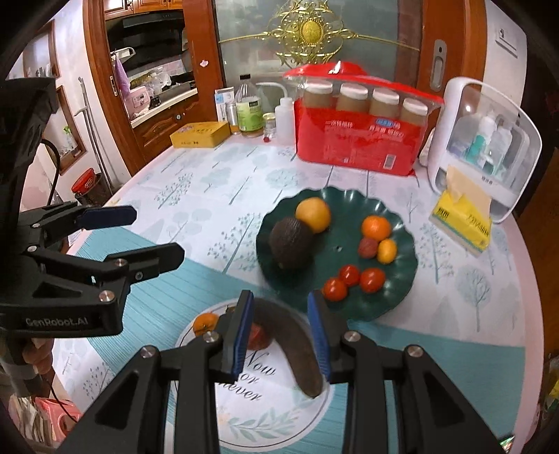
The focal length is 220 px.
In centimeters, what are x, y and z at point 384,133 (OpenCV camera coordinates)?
(21.0, -21.5, 35.6)

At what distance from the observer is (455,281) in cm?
26.1

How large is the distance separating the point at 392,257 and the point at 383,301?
6.9 centimetres

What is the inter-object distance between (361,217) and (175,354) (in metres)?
0.34

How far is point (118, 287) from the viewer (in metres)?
0.08

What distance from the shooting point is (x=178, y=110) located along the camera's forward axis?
128.7 cm

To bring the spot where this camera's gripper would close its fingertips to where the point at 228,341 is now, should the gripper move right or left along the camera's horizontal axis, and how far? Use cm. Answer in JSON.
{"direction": "left", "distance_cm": 2.2}

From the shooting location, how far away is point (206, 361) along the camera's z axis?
0.06 m

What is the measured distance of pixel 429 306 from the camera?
244 mm

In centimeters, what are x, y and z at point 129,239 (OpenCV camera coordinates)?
(-31.0, -0.3, 35.8)

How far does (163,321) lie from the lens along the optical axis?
25.5cm

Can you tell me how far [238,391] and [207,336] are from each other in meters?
0.18

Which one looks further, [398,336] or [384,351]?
[398,336]

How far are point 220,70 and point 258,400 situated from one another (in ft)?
2.72

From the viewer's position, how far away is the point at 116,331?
67 mm

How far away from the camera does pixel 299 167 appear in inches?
18.25

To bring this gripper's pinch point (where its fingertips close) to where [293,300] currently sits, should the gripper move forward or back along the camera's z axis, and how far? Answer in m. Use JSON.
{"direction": "forward", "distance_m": 0.121}

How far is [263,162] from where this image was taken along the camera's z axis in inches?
19.18

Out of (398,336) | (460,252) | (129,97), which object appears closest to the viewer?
(398,336)

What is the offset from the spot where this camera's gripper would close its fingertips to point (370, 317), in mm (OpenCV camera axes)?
(105, 55, 94)

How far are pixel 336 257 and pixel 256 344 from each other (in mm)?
166

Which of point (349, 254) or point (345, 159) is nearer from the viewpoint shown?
point (349, 254)

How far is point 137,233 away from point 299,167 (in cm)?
37.9

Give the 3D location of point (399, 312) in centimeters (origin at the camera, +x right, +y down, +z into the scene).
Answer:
(16.2, 9.8, 24.7)

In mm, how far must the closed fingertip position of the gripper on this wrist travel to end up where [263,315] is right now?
118

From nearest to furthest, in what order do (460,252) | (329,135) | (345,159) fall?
(460,252) → (329,135) → (345,159)
